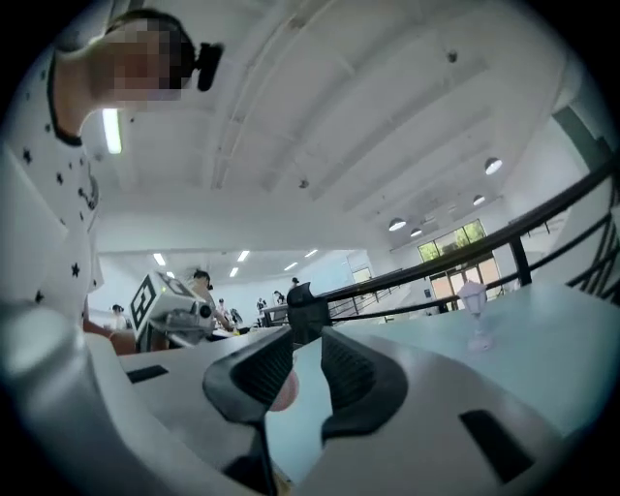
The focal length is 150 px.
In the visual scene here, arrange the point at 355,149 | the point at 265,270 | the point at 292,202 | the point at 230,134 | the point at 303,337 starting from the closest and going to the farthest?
the point at 303,337 < the point at 230,134 < the point at 355,149 < the point at 292,202 < the point at 265,270

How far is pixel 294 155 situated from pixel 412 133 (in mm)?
2829

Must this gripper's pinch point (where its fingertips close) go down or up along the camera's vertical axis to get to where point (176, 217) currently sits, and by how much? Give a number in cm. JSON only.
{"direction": "up", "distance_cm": 65.1}

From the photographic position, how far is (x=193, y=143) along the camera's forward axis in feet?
5.079

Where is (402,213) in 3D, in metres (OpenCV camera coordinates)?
(3.997, -1.690, 5.558)

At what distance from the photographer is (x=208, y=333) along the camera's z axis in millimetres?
165

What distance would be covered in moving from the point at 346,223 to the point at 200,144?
14.924ft

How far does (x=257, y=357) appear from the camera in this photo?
6.6 centimetres

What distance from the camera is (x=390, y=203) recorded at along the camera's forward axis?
4.947 metres

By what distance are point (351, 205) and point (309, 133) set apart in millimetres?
3036

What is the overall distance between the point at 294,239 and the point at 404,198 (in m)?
4.317

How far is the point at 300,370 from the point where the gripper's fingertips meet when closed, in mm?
573

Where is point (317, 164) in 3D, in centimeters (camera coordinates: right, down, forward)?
(18.2, -204.8, 306.8)

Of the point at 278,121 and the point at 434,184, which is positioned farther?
the point at 434,184

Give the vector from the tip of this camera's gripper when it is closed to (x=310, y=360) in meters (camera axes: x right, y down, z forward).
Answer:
(0.012, 0.429, 0.462)

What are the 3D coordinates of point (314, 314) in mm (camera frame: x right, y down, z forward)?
(39, 478, 1089)

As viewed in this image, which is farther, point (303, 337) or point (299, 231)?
point (299, 231)

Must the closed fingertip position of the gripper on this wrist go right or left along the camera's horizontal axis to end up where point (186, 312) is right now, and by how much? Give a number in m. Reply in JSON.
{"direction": "left", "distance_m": 0.153}

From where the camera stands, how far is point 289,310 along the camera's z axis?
4.261ft

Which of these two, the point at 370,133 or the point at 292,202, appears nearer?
the point at 370,133

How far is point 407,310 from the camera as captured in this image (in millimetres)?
763

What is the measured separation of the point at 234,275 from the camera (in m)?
5.847

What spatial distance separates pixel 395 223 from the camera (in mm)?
3691

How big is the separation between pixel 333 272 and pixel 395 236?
333.0 centimetres

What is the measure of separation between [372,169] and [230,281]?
21.360 feet

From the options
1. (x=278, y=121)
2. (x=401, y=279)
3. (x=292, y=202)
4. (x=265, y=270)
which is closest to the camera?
(x=401, y=279)

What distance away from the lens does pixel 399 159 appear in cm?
319.6
